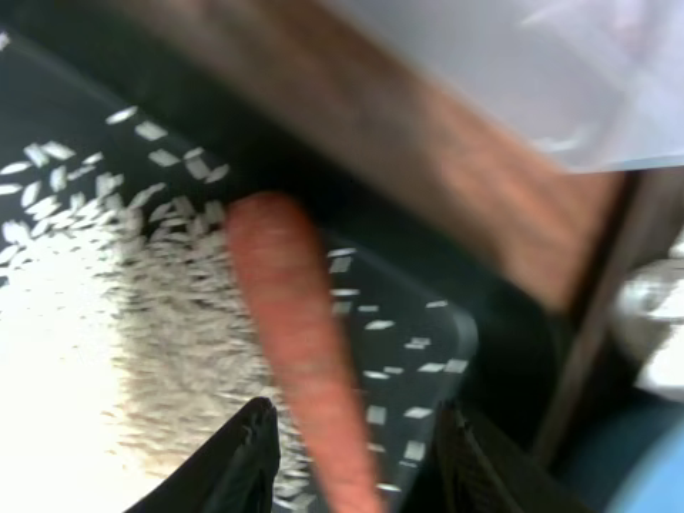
1. which one closer to camera, the point at column 12, row 297 or the shallow black tray at column 443, row 325? Answer in a sentence.
That would be the point at column 12, row 297.
2. depth of the small orange carrot at column 301, row 341
(Unit: cm) Round it. Answer in a sentence.
It's roughly 13 cm from the lens.
3. Estimate the distance between the camera and the point at column 200, row 436. (Unit: cm) Round it. Answer in a sentence.
It's 15 cm away.
4. Find the depth of the point at column 203, row 409. (Unit: cm) Round it. Answer in a sentence.
The camera is 15 cm from the point at column 203, row 409.
5. Is it the point at column 33, row 99 or the point at column 456, row 315 that's farther from the camera? Tell me briefly.
the point at column 456, row 315
6. Distance between the shallow black tray at column 443, row 325 and the small orange carrot at column 301, row 341 please
(Unit: cm) Round it. Tell me briefly.
Straight line: 7 cm.
7. How far back from the lens is the point at column 100, row 175? (Unit: cm) Round it. Tell me briefly.
Approximately 14 cm.
